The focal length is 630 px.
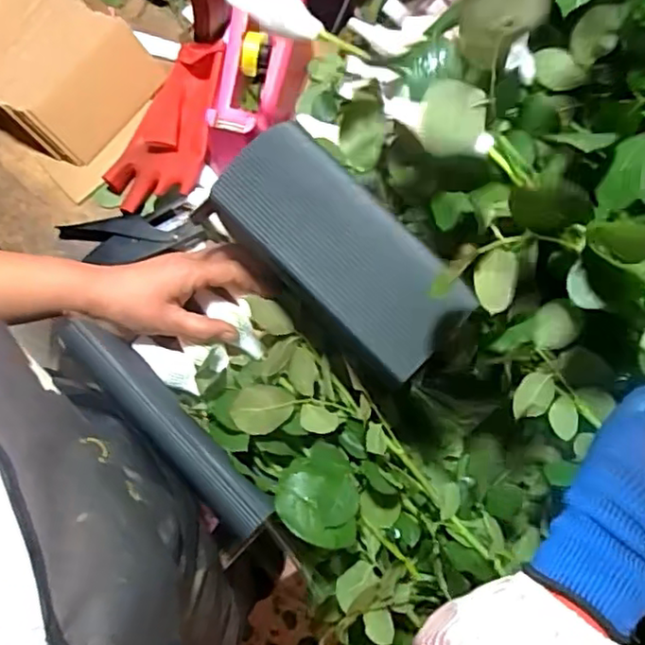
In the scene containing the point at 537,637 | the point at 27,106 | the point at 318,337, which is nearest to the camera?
the point at 537,637

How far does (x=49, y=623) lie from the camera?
0.252 m

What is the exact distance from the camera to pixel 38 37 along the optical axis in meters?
0.697

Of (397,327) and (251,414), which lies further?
(251,414)

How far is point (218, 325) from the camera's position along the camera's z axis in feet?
1.864

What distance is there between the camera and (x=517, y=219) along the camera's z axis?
40.1cm

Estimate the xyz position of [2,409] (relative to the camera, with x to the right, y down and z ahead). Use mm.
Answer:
(-146, 40, 291)

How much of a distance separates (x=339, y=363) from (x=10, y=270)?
0.943 feet

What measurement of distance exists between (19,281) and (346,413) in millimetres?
296

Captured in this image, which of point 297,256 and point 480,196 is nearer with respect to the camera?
point 480,196

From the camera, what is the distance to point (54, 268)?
20.72 inches

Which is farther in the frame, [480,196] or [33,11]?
[33,11]

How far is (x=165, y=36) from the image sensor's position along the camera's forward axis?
2.462 feet

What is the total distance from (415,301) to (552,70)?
0.739 feet

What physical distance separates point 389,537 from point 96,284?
1.090 ft

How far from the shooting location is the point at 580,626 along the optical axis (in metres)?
0.330

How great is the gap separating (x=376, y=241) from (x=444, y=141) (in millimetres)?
90

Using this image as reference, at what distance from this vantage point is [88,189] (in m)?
0.714

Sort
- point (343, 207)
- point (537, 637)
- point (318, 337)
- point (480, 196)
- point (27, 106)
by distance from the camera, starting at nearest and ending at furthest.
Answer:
point (537, 637)
point (480, 196)
point (343, 207)
point (318, 337)
point (27, 106)

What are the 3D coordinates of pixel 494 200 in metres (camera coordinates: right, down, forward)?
(0.118, -0.084, 0.433)

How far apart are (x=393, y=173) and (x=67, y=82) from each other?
371 mm

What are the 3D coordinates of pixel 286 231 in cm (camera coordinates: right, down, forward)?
(-2.8, -7.2, 49.7)

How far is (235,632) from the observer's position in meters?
0.578
